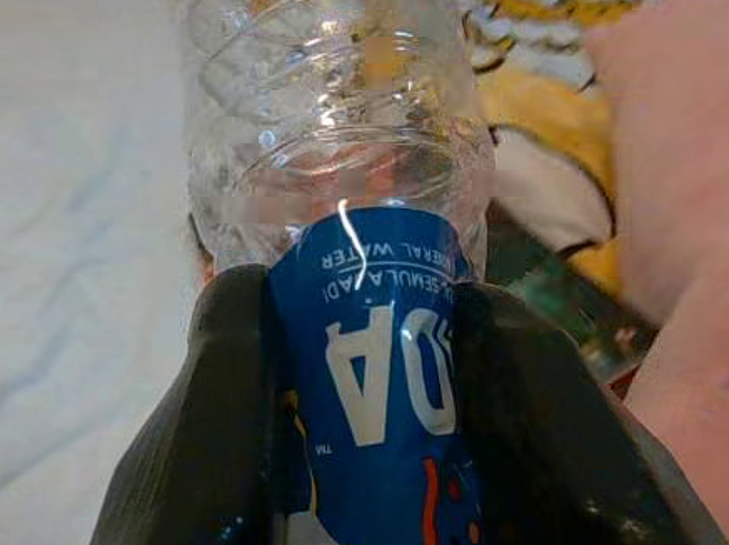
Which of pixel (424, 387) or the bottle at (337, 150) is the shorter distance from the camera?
pixel (424, 387)

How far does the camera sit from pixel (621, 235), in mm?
289 mm

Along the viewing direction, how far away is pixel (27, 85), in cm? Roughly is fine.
48 cm

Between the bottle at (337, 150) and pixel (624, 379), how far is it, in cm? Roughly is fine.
15 cm

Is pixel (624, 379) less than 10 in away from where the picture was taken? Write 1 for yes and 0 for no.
1

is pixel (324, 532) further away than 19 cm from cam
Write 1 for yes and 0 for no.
0

